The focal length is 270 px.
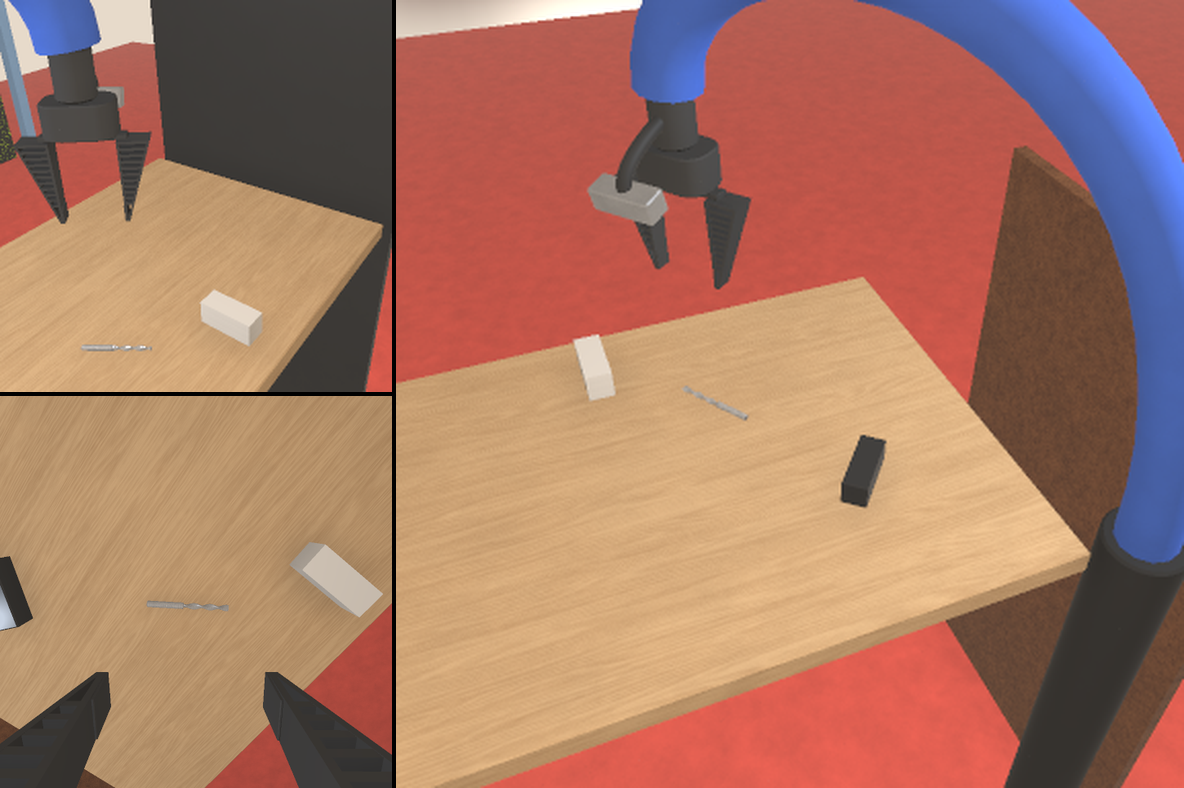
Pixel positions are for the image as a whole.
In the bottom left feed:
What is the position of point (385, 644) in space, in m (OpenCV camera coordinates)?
(0.899, 0.249, 1.349)

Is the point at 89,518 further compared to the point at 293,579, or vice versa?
the point at 293,579

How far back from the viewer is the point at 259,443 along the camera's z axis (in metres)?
0.276

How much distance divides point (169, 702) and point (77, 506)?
0.261 meters

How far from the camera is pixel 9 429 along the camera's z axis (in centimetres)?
26.4

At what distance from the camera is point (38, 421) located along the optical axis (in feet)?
0.864

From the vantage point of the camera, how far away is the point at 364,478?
0.942 ft

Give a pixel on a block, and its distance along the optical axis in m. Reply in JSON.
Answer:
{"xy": [335, 578], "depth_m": 0.276}

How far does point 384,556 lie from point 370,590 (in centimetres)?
5.7

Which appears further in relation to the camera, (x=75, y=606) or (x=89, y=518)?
(x=75, y=606)

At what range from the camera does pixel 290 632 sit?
32.7 centimetres

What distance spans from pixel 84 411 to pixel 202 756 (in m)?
0.436

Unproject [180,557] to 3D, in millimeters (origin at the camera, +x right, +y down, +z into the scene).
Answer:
(-19, -39, 301)

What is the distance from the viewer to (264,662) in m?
0.335

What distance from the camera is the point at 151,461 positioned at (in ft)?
0.906

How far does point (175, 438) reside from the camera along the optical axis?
272mm

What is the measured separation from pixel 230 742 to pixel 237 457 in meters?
0.350
